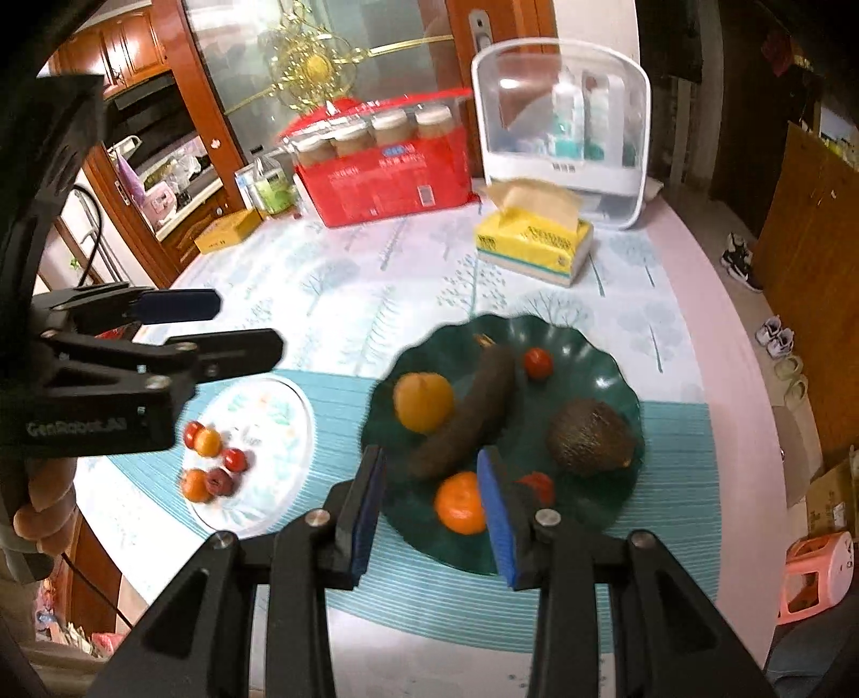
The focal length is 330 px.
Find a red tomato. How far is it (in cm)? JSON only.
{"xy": [538, 364], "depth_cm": 28.4}
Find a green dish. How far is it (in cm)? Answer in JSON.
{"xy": [585, 371], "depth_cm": 28.0}
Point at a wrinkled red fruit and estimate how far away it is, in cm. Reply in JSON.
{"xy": [219, 483], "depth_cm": 27.2}
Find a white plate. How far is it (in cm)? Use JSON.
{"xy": [263, 415], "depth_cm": 33.9}
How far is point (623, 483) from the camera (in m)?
0.208
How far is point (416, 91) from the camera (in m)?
0.503
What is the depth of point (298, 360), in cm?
37.8
